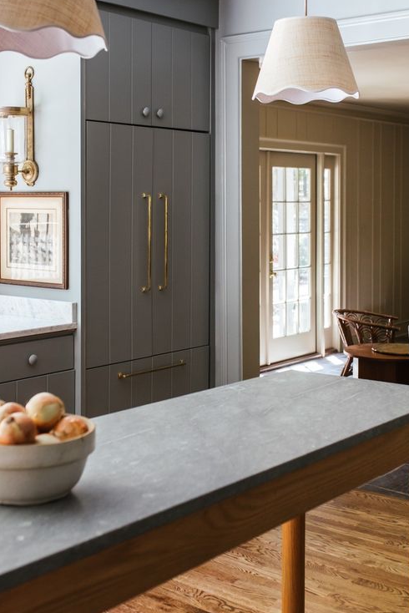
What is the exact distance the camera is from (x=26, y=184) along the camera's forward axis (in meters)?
4.43

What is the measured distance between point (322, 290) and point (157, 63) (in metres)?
4.81

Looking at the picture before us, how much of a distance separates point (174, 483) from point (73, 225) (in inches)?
105

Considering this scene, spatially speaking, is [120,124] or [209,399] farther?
[120,124]

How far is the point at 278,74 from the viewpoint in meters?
2.33

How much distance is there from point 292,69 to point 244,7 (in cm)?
267

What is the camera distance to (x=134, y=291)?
4526 mm

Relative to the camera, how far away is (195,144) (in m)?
4.83

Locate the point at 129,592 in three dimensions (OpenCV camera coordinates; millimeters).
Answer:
(-135, 515, 1611)

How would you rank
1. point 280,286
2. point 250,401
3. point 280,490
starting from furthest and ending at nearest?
point 280,286 > point 250,401 > point 280,490

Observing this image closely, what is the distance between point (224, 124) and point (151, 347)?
1335mm

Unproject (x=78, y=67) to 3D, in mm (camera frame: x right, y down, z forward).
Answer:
(-604, -1148, 4133)

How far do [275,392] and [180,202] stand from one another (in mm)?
2325

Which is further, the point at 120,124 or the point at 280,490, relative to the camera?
the point at 120,124

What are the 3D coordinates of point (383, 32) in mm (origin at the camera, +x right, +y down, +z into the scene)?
(891, -1359, 4261)

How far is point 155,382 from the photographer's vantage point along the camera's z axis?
468cm

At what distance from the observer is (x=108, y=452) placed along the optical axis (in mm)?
1982

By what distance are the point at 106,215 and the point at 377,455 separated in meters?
2.41

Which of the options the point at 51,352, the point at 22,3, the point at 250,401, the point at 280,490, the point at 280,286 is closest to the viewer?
the point at 22,3

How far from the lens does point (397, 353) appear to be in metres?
6.39

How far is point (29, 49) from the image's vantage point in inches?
79.4

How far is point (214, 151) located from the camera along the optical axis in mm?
4939

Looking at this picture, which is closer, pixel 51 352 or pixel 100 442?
pixel 100 442
